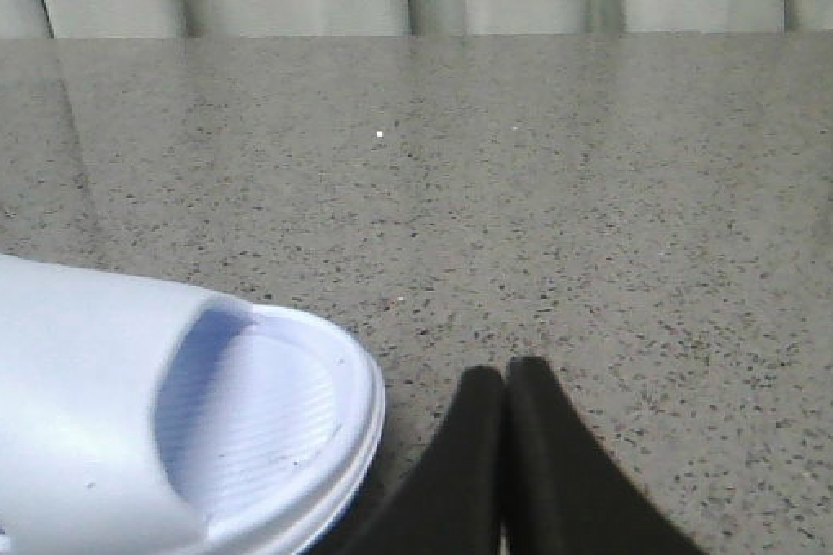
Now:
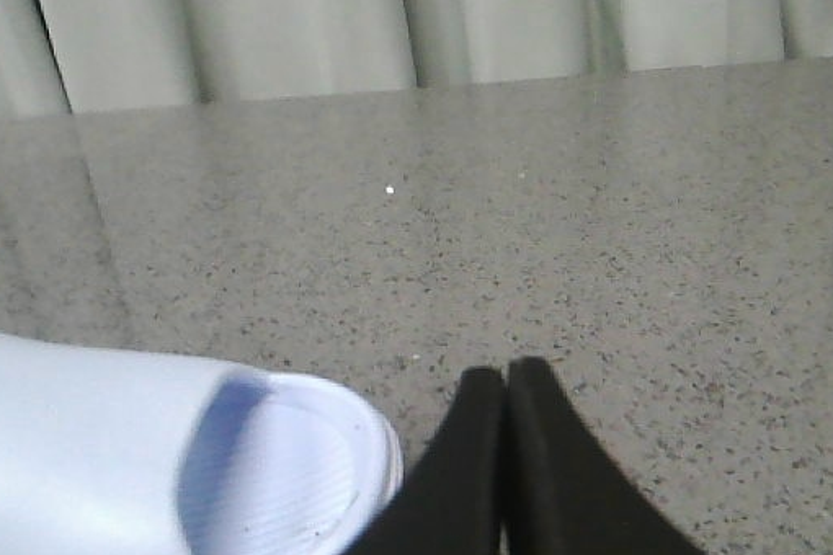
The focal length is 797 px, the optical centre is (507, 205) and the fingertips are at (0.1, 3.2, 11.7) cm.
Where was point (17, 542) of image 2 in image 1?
out of view
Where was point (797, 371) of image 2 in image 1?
[784, 334]
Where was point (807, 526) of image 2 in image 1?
[788, 484]
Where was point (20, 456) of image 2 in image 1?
out of view
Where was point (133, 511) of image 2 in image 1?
[108, 431]
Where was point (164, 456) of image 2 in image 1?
[141, 379]
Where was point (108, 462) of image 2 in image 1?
[86, 382]
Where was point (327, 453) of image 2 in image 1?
[309, 385]
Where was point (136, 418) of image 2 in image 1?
[114, 339]
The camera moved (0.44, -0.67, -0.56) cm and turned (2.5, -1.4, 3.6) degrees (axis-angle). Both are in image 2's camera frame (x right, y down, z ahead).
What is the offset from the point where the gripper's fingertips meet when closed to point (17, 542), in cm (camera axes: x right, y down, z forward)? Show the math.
Match in image 1: out of view, so can't triangulate
Depth ≈ 16.7 cm
Right of the camera = (x - centre x) × depth / focal length = (17 - 507) × 16.7 / 797 = -10.3 cm
Down from the camera = (y - centre y) × depth / focal length = (542 - 205) × 16.7 / 797 = 7.1 cm
From the fingertips = (right, down, depth) - fingertips = (-10.3, 7.1, 16.7) - (0.1, 3.2, 11.7) = (-10.4, 3.9, 5.0) cm
Between the fingers? no
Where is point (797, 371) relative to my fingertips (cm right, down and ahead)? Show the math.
Match in image 1: (784, 334)
Lens distortion: small
Corrected for the turn = (784, 334) rotated by (-2.5, 1.4, -3.6) degrees = (817, 353)
Parallax in x = 817 - 797 = 20 px
Pixels from centre = 817 - 507 = 310 px
Depth = (focal length × move right - pixels from centre × move ahead) / parallax = (797 × 0.44 - 310 × (-0.56)) / 20 = (350.68 - (-173.6)) / 20 = 524.28 / 20 = 26.2 cm
Right of the camera = (x - centre x) × depth / focal length = (797 - 507) × 26.2 / 797 = 9.5 cm
Down from the camera = (y - centre y) × depth / focal length = (371 - 205) × 26.2 / 797 = 5.5 cm
From the fingertips = (right, down, depth) - fingertips = (9.5, 5.5, 26.2) - (0.1, 3.2, 11.7) = (9.4, 2.3, 14.5) cm
Between the fingers? no
